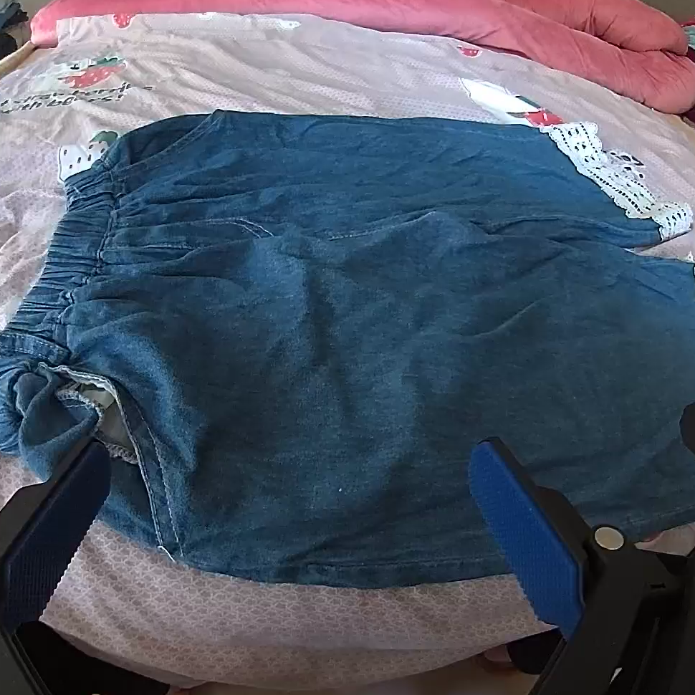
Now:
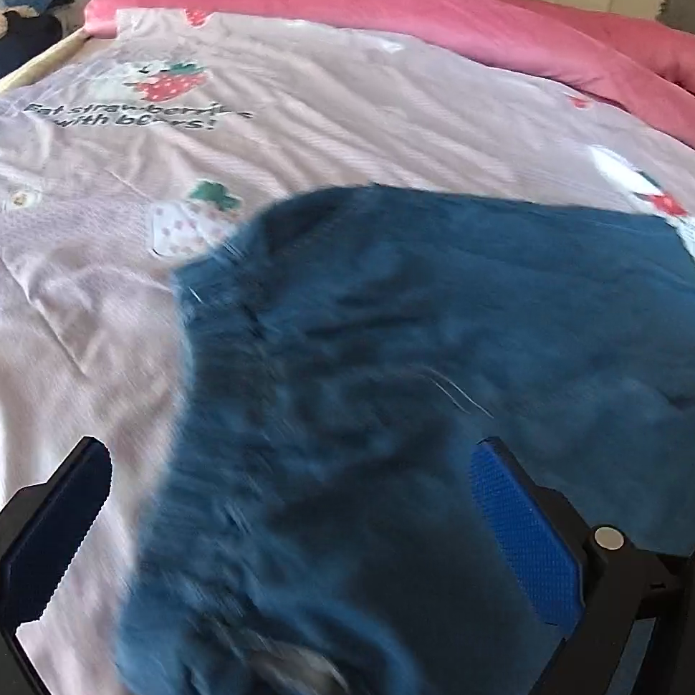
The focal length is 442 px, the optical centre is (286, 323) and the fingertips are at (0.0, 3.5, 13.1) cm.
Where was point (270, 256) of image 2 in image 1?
[131, 162]
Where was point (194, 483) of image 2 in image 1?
[47, 283]
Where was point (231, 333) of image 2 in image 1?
[95, 207]
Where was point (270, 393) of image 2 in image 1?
[111, 234]
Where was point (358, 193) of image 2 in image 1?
[209, 118]
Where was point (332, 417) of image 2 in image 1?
[151, 244]
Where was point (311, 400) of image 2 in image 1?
[139, 236]
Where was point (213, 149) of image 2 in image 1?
[116, 112]
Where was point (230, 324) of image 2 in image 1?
[96, 203]
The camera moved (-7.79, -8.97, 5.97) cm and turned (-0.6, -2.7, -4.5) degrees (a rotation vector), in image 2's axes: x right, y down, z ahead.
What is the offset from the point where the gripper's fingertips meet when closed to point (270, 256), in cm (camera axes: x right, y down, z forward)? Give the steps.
In image 1: (131, 162)
Lens distortion: too large to triangulate
Estimated depth: about 23.1 cm
Right of the camera = (x - centre x) * depth / focal length = (270 - 286) * 23.1 / 442 = -0.8 cm
Down from the camera = (y - centre y) * depth / focal length = (256 - 323) * 23.1 / 442 = -3.5 cm
From the fingertips = (right, down, depth) - fingertips = (-0.8, -3.5, 23.1) - (0.0, 3.5, 13.1) = (-0.8, -7.0, 10.0) cm
Between the fingers? no
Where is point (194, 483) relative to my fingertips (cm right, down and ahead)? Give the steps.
In image 1: (47, 283)
Lens distortion: too large to triangulate
Estimated depth: about 15.1 cm
Right of the camera: about -3.4 cm
Down from the camera: about 5.9 cm
From the fingertips = (right, down, depth) - fingertips = (-3.4, 5.9, 15.1) - (0.0, 3.5, 13.1) = (-3.4, 2.4, 2.0) cm
Between the fingers? no
